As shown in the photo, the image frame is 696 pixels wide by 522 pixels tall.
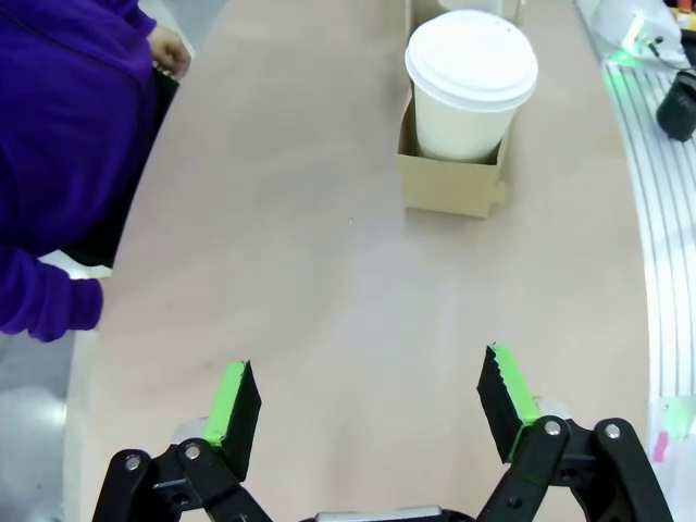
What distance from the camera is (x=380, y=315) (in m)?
0.362

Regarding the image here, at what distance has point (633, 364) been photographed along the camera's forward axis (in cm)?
29.2

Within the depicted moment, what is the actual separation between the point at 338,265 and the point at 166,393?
0.232 m

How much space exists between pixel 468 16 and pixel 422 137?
4.16 inches

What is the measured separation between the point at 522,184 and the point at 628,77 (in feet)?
1.839

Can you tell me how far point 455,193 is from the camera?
1.122ft

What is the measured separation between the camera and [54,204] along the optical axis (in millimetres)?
402

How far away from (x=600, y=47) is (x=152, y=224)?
92.9 cm

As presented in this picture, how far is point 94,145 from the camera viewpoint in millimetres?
422

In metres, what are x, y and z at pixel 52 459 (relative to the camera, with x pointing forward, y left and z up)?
(1.406, 1.488, -0.970)

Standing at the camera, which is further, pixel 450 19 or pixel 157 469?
pixel 450 19

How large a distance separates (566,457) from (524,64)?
9.23 inches

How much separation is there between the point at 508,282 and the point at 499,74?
19.3cm

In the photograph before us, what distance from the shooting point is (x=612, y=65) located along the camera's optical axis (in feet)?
2.048

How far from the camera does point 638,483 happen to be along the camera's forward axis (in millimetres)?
62

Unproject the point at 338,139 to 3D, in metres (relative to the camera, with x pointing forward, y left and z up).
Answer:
(0.435, 0.011, 0.145)

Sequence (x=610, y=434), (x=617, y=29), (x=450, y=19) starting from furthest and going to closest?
(x=617, y=29) → (x=450, y=19) → (x=610, y=434)

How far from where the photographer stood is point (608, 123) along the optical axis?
373 mm

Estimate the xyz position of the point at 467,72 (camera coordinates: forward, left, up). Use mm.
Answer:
(224, -76, 124)

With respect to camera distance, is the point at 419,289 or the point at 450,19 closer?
the point at 450,19

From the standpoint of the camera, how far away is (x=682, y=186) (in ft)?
1.604

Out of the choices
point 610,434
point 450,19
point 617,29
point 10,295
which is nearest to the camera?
point 610,434

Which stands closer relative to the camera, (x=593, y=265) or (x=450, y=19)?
(x=450, y=19)
